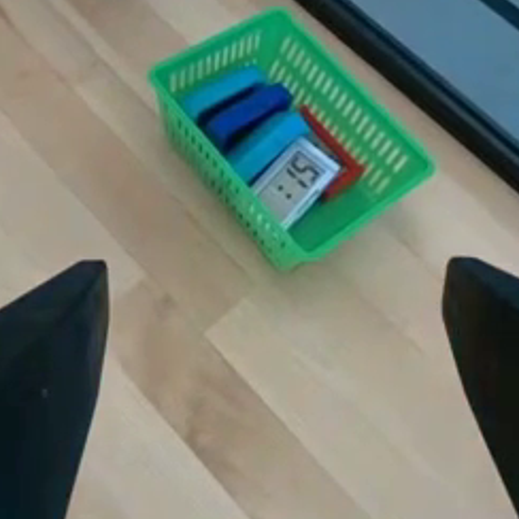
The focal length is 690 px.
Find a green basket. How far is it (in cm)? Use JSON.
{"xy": [269, 41], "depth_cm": 47.3}
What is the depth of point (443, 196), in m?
0.478
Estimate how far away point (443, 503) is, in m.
0.375
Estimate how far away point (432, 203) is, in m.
0.475
